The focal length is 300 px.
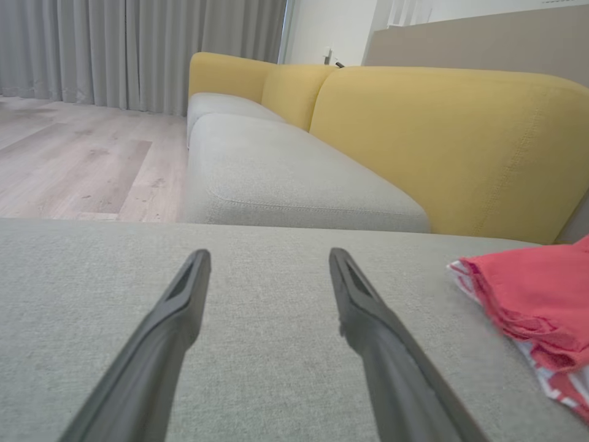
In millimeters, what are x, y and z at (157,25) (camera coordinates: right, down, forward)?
(-1357, -1955, 2896)

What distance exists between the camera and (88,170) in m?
1.395

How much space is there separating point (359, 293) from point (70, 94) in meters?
3.862

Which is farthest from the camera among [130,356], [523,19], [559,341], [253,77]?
[253,77]

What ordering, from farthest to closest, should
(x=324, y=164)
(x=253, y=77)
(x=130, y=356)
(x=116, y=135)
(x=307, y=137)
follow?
(x=253, y=77) → (x=116, y=135) → (x=307, y=137) → (x=324, y=164) → (x=130, y=356)

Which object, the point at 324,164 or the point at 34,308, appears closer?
the point at 34,308

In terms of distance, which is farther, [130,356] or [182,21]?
[182,21]

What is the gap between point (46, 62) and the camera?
106.25 inches

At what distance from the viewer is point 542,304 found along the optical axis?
26.6cm

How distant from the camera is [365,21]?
1.755 meters

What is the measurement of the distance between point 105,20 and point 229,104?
6.709 feet

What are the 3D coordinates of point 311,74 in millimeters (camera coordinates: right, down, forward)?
(93, -805, 1686)

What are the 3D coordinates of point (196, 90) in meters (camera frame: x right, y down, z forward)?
(-0.888, -1.185, 2.680)

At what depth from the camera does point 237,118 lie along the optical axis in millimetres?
1310

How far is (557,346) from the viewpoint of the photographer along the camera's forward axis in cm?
23.9

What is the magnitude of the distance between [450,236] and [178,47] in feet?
11.257

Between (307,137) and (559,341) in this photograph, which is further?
(307,137)

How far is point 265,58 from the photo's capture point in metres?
3.355

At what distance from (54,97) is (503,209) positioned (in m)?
3.822

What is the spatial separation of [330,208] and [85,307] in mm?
497

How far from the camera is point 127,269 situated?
0.845 ft

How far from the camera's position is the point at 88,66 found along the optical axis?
2836 millimetres

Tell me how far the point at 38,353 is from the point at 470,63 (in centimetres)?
138.1
